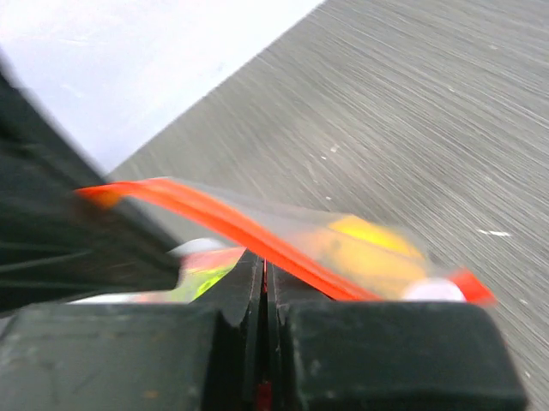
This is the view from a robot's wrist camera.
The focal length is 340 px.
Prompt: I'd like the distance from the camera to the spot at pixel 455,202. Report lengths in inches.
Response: 12.7 inches

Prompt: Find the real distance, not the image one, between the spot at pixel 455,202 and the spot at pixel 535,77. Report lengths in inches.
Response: 6.6 inches

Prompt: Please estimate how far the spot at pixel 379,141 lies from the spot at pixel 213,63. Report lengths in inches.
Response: 13.6 inches

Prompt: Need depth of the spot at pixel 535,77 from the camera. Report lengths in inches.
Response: 13.7 inches

